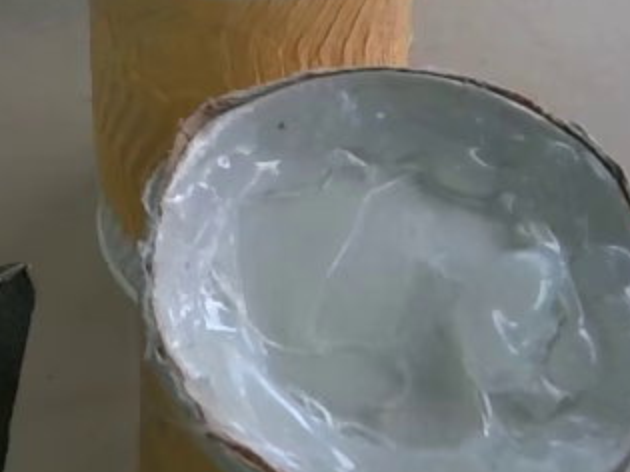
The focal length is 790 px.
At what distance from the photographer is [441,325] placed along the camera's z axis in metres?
0.07

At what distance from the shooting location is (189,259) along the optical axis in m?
0.07

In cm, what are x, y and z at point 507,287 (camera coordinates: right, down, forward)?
(1.8, 0.5, 7.5)

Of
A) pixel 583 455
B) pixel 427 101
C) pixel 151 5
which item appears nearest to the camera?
pixel 583 455

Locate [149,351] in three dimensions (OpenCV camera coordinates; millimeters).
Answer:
(-14, 10, 67)

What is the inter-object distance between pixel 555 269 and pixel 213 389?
0.112 ft

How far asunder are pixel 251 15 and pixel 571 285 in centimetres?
6.0

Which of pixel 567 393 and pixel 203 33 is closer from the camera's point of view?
pixel 567 393

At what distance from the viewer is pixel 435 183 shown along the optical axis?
8.3 centimetres

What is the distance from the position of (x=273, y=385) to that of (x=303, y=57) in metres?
0.06

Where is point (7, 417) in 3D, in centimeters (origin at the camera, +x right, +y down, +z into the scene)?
(-3.6, 2.1, 9.0)

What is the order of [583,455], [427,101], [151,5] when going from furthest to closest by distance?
[151,5] → [427,101] → [583,455]

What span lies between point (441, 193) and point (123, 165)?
7.3 cm

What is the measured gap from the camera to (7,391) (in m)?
0.09

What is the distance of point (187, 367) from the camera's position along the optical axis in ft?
0.22

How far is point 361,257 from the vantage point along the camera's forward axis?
0.08 meters

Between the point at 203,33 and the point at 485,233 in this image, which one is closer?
the point at 485,233

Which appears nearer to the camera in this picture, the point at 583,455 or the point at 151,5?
the point at 583,455

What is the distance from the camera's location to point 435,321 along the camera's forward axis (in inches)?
2.87

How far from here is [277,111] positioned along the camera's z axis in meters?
0.09

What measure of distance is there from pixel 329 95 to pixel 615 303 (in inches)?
1.40

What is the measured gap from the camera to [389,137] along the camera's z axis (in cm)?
8.5

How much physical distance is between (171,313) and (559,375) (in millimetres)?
34
